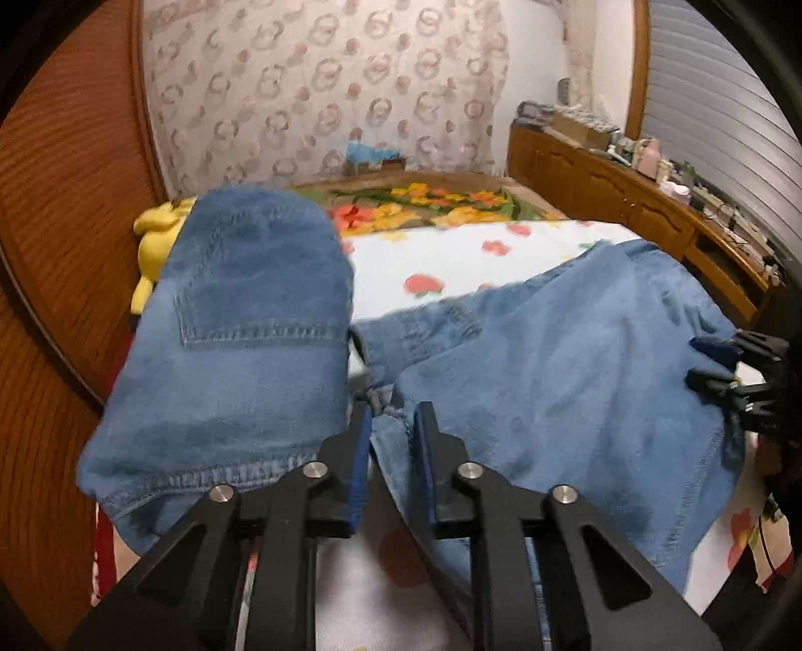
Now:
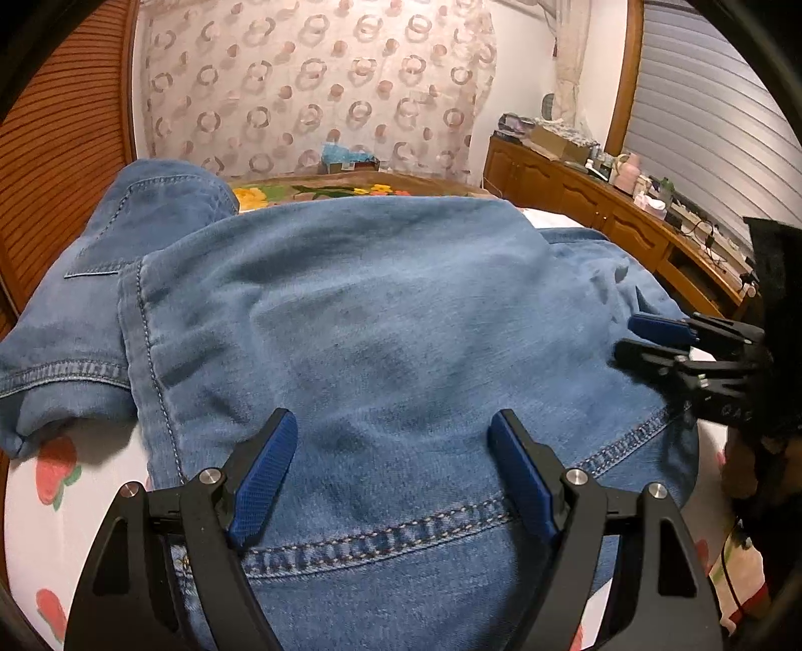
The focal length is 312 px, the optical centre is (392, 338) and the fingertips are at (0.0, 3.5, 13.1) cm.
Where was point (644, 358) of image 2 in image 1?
[709, 385]
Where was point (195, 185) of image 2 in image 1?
[312, 220]
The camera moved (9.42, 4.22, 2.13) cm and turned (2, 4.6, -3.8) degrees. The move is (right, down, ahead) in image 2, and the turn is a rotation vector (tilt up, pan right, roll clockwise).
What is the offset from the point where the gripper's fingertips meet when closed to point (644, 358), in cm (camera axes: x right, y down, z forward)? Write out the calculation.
Match in image 1: (709, 385)
Lens distortion: too large to triangulate
Depth by eye: about 13.9 cm
Right of the camera: about 14.8 cm
Down from the camera: about 1.2 cm
From the fingertips = (right, down, depth) - fingertips = (14.8, 1.2, 13.9) - (0.0, 3.5, 13.1) = (14.8, -2.3, 0.8) cm
Would closing now pinch that exact spot? no
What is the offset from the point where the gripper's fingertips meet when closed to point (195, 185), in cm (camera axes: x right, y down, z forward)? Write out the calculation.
Match in image 1: (312, 220)
Lens distortion: too large to triangulate
Depth by eye: about 21.4 cm
Right of the camera: about -17.8 cm
Down from the camera: about -13.9 cm
From the fingertips = (right, down, depth) - fingertips = (-17.8, -13.9, 21.4) - (0.0, 3.5, 13.1) = (-17.8, -17.4, 8.3) cm
Would closing now pinch that exact spot? no
